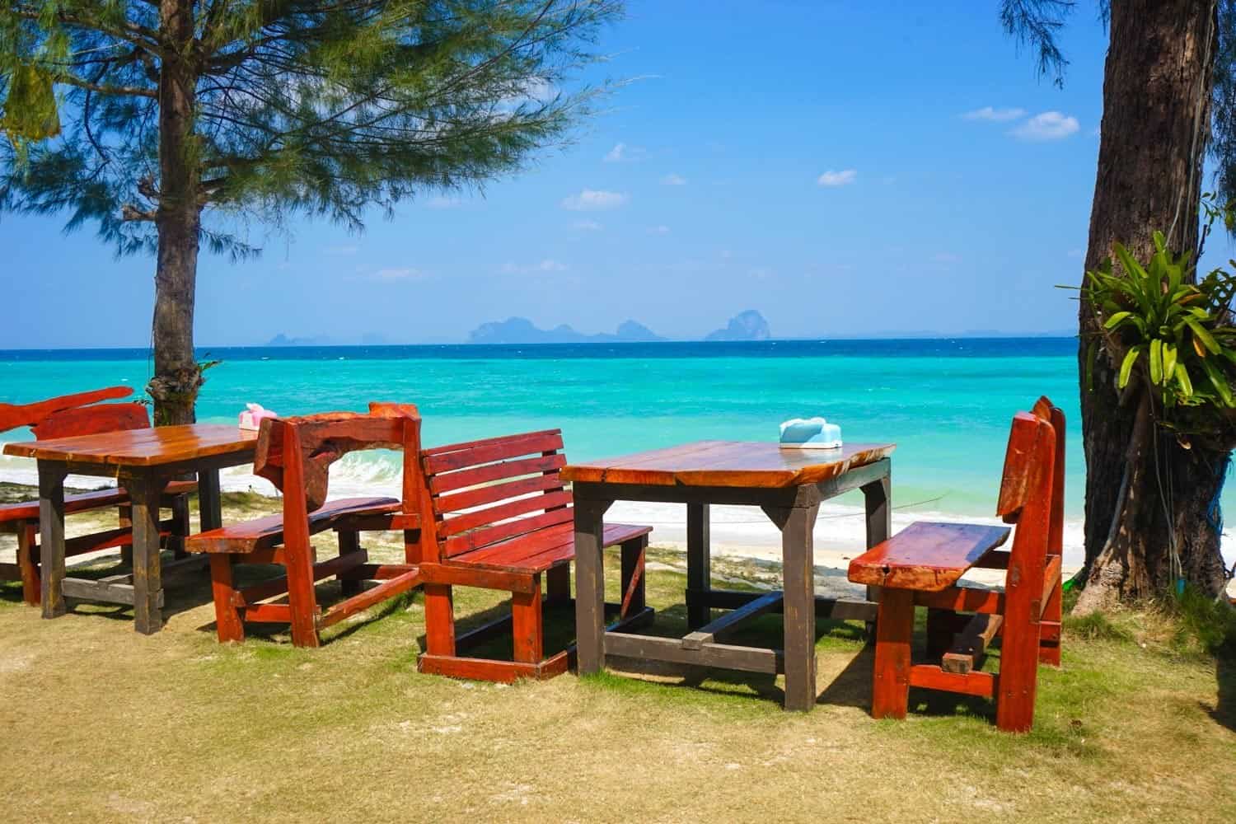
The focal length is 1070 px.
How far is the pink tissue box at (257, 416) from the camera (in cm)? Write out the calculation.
Edges: (238, 416), (277, 416)
Physical size ≈ 18.1 cm
Size in the image = 277 - 238 = 39 px
Distance = focal length · physical size / size in the image = 1070 · 18.1 / 39 = 496.6 cm
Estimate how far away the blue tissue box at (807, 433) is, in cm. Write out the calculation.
Edges: (779, 433), (841, 433)
Physical size ≈ 20.9 cm
Size in the image = 841 - 779 = 62 px
Distance = focal length · physical size / size in the image = 1070 · 20.9 / 62 = 360.7 cm
